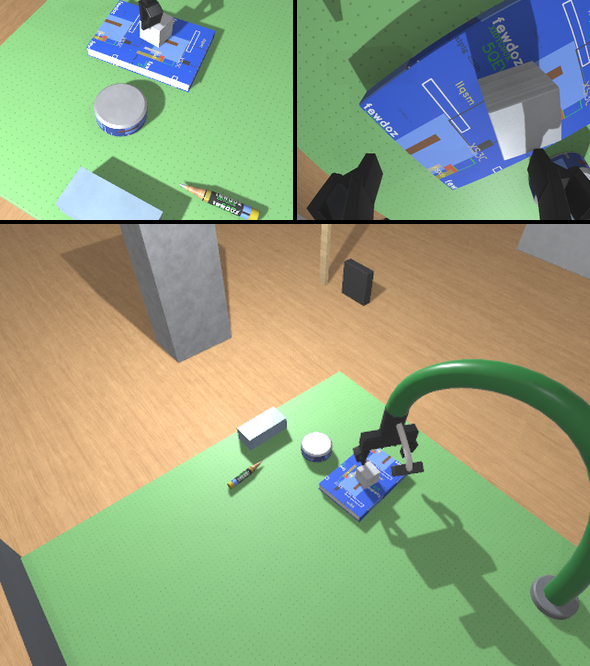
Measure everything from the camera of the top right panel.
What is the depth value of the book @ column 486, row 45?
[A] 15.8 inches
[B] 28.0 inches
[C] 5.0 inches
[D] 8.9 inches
C
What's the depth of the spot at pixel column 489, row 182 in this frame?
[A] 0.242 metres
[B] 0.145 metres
A
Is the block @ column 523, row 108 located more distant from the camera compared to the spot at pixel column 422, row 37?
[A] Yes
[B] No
B
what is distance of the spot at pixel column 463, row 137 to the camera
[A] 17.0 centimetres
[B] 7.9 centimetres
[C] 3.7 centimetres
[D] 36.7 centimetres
A
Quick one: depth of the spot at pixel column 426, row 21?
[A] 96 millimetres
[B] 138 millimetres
B
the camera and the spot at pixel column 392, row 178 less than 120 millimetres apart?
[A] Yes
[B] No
B
